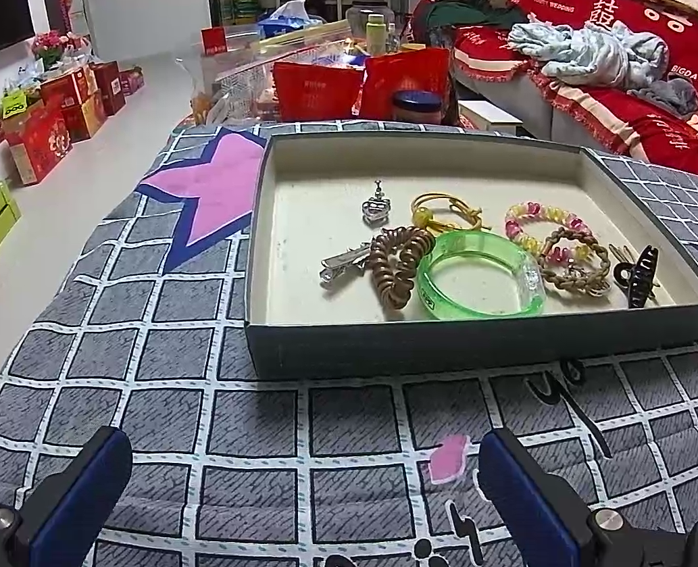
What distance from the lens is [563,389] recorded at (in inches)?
7.22

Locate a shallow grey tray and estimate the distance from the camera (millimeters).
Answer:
(489, 347), 180 millimeters

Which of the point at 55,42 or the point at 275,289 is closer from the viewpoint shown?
the point at 275,289

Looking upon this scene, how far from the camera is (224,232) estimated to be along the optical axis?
0.886ft

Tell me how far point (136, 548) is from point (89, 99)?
8.601 ft

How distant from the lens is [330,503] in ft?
0.465

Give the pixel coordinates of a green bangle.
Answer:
(480, 283)

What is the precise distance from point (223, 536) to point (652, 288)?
0.927 ft

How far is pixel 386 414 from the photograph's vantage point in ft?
0.568

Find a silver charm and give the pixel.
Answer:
[374,205]

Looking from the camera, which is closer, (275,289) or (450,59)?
(275,289)

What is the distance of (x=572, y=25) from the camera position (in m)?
1.786

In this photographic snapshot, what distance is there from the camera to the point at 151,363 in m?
0.187

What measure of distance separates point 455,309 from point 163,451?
0.151 m

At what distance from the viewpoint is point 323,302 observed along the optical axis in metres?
0.221

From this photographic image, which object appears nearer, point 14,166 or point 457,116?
point 457,116

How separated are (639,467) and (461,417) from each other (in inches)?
3.82

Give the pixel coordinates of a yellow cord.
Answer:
[446, 208]

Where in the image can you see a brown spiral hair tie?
(397, 263)

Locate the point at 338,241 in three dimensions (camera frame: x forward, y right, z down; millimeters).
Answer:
(264, -7, -27)

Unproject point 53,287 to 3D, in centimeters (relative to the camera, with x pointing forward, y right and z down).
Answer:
(104.1, -89.8, -0.1)

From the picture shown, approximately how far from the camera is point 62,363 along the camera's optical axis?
184 mm
